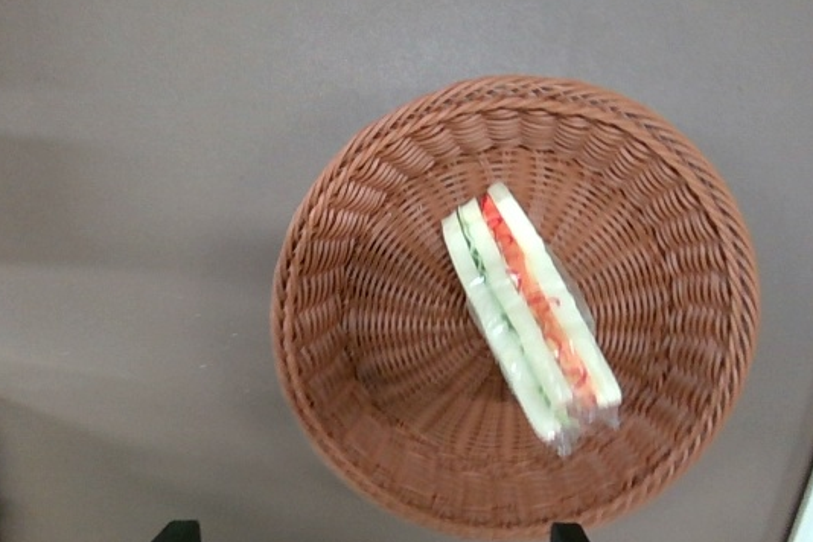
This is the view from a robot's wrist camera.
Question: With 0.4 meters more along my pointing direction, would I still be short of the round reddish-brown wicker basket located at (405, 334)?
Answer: No.

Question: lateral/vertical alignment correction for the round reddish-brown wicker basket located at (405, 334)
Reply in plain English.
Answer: 0.001 meters right and 0.017 meters up to line up with the round reddish-brown wicker basket located at (405, 334).

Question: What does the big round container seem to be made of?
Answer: It seems to be woven from brown wicker or a wicker-like material.

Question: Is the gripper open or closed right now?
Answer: It looks open, with its two dark fingertips far apart at the bottom edge.

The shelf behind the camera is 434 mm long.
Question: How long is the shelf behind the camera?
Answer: 434 mm

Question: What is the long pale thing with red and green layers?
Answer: A wrapped sandwich

